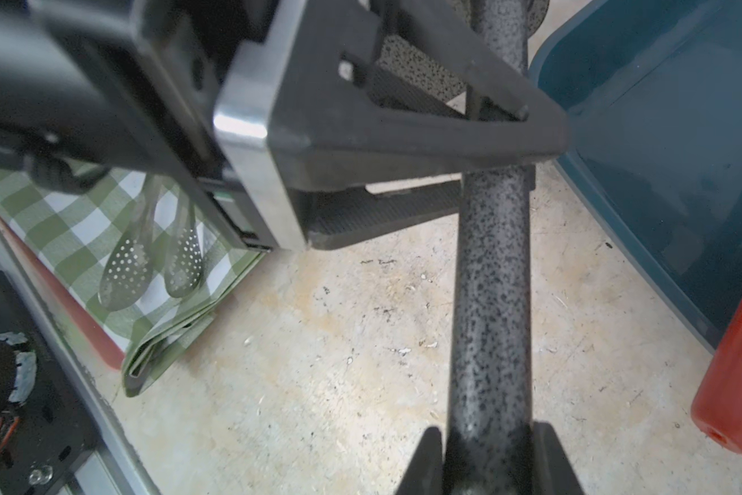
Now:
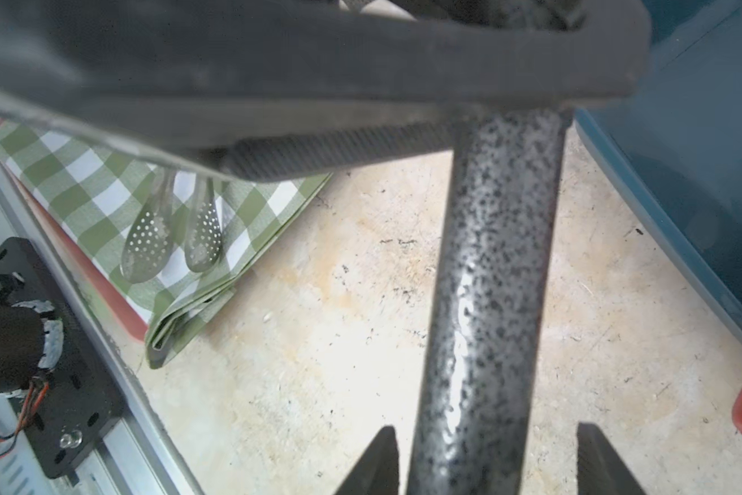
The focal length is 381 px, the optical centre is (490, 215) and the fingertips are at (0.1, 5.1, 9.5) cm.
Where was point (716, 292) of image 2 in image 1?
[677, 300]
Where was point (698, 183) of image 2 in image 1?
[662, 197]
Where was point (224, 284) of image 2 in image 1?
[204, 309]
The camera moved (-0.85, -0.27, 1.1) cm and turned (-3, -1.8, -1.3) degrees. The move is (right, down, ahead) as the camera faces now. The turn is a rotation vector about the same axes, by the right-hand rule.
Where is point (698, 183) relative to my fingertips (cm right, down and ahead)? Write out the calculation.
Same point in image 1: (662, 197)
Lens distortion: small
With the camera's turn undone = (662, 197) rotated by (3, 1.8, 1.3) degrees = (678, 181)
Parallax in x = 678 - 698 = -20 px
Pixels from centre = 678 - 490 = 188 px
Depth = (focal length * move right - pixels from centre * move ahead) / parallax = (381 * (-0.85) - 188 * 1.1) / (-20) = (-323.85 - 206.8) / (-20) = -530.65 / (-20) = 26.5 cm
Right of the camera = (x - centre x) * depth / focal length = (698 - 490) * 26.5 / 381 = 14.5 cm
Down from the camera = (y - centre y) * depth / focal length = (183 - 215) * 26.5 / 381 = -2.2 cm
Offset = (right, down, depth) - fingertips = (14.5, -2.2, 26.5) - (0.1, 5.1, 9.5) = (14.4, -7.3, 17.0) cm
Is that point where the fingertips would close? no
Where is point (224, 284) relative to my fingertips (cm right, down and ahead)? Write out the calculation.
Same point in image 1: (204, 309)
Lens distortion: small
With the camera's turn undone = (204, 309) rotated by (3, 1.8, 1.3) degrees = (223, 280)
Parallax in y = 280 - 284 = -4 px, too small to triangulate
Depth by eye ≈ 27.8 cm
Right of the camera ≈ -19.4 cm
Down from the camera ≈ 4.7 cm
Offset = (right, down, depth) - fingertips = (-19.4, 4.7, 27.8) - (0.1, 5.1, 9.5) = (-19.5, -0.4, 18.3) cm
Is that point where the fingertips would close? no
